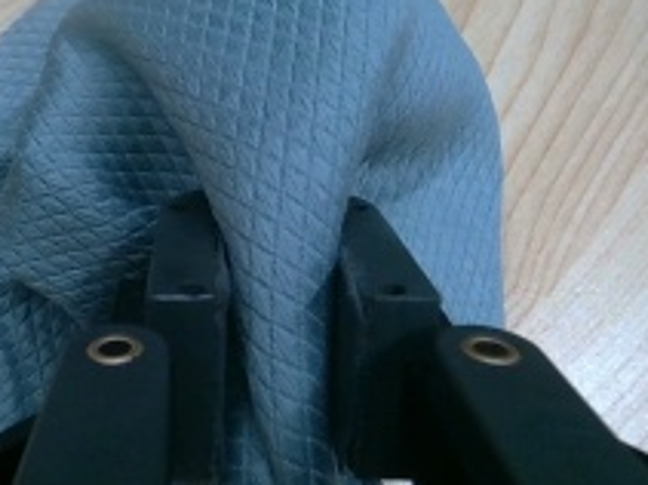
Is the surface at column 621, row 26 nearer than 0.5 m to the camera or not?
Yes.
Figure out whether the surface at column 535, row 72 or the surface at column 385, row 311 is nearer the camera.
Between the surface at column 385, row 311 and the surface at column 535, row 72, the one more in the foreground is the surface at column 385, row 311.
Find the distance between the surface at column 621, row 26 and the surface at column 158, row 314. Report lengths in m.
The segment joining the surface at column 621, row 26 and the surface at column 158, row 314 has a length of 0.182 m.
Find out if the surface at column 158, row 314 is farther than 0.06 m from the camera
Yes.
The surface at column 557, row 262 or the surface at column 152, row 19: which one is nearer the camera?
Looking at the surface at column 557, row 262 and the surface at column 152, row 19, what sits nearer the lens is the surface at column 152, row 19.
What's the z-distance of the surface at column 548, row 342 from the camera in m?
The surface at column 548, row 342 sits 0.157 m from the camera.
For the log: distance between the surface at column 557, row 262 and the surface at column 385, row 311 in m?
The actual distance between the surface at column 557, row 262 and the surface at column 385, row 311 is close to 0.100 m.
